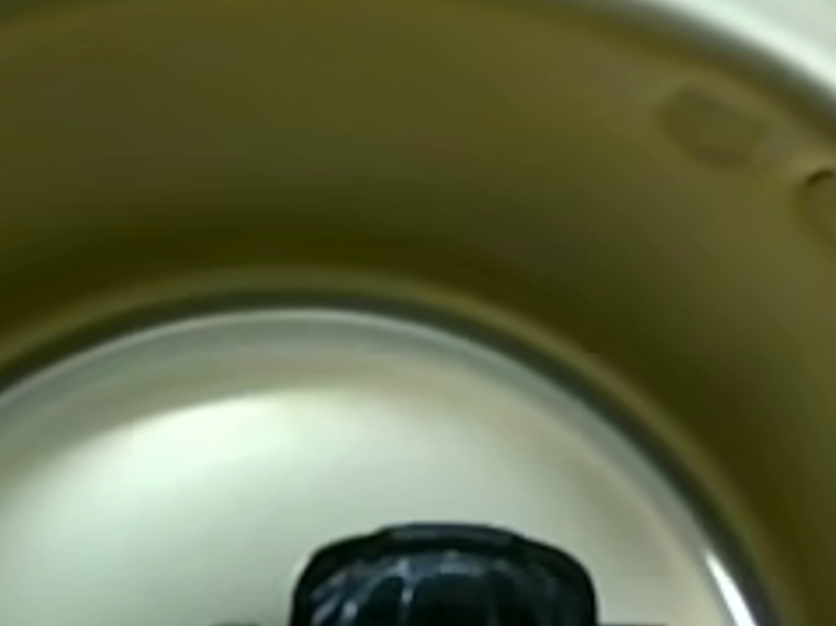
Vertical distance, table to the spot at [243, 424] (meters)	0.000
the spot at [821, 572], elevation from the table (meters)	0.019
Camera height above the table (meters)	0.165
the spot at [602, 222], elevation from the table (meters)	0.037
